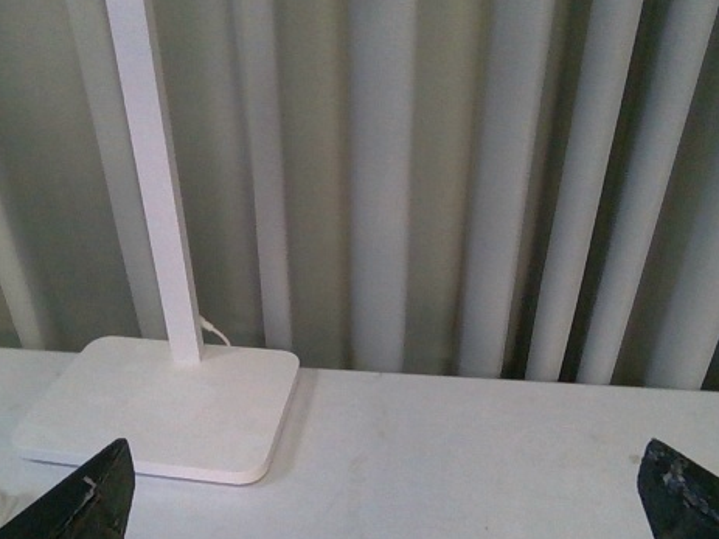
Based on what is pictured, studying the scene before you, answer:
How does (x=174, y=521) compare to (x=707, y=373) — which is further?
(x=707, y=373)

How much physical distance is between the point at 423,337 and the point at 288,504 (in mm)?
248

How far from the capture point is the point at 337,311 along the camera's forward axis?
62.0cm

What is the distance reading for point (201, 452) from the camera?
0.444 metres

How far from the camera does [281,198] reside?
55.2 cm

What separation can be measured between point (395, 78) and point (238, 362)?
27.7 centimetres

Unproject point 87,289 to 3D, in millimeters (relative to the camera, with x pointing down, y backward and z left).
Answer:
(22, -644, 290)

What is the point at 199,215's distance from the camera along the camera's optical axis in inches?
23.26

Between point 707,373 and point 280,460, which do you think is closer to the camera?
point 280,460

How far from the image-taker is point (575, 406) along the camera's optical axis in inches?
21.20

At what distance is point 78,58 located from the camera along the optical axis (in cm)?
53.0

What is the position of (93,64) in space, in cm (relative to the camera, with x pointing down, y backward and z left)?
(-17.0, -51.2, 22.0)

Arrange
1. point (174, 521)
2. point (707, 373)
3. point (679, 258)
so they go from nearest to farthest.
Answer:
point (174, 521) < point (679, 258) < point (707, 373)

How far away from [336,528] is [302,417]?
4.88 inches

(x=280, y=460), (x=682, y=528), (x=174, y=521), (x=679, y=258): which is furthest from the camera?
(x=679, y=258)

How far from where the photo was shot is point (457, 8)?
19.38 inches

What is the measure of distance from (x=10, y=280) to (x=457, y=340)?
0.459 metres

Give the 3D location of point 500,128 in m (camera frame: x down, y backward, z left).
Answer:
(-0.111, -0.504, -0.111)

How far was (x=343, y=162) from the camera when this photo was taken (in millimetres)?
553

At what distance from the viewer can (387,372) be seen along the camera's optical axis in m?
0.621

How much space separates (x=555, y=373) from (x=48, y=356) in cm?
49.0

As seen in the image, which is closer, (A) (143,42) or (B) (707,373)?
(A) (143,42)

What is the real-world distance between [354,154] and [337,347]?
0.206 m
